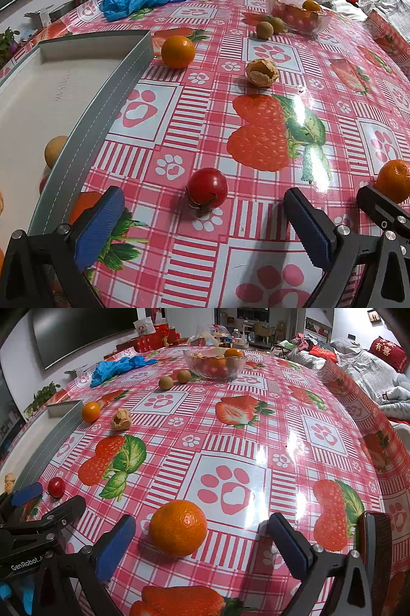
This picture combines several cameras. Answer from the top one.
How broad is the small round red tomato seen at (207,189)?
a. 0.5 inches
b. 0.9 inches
b. 0.9 inches
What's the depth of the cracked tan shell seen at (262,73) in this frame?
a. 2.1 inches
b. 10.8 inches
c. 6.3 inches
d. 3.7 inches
c. 6.3 inches
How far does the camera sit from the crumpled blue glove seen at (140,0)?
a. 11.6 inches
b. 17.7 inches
a. 11.6 inches
